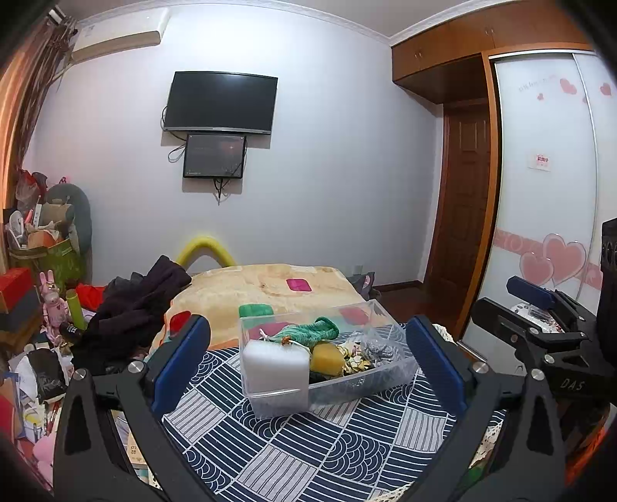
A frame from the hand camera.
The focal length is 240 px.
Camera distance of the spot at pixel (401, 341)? 0.35 m
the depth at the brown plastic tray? no brown plastic tray in view
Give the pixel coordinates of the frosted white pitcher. not found
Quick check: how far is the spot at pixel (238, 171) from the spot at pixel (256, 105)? 0.47 m
